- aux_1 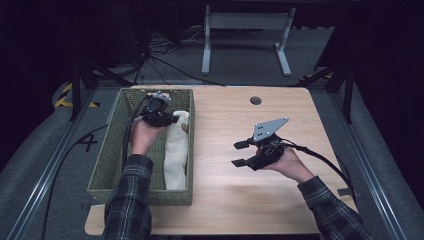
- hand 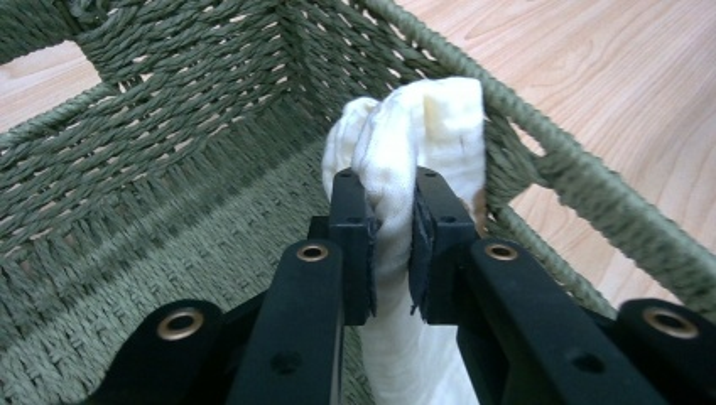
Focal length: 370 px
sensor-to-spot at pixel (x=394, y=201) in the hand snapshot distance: 10 centimeters
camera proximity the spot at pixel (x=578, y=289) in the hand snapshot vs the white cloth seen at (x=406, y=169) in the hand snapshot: The white cloth seen at (x=406, y=169) in the hand snapshot
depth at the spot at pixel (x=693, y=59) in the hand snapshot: 29 centimeters
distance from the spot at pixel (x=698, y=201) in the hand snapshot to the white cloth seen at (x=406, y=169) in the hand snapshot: 25 centimeters
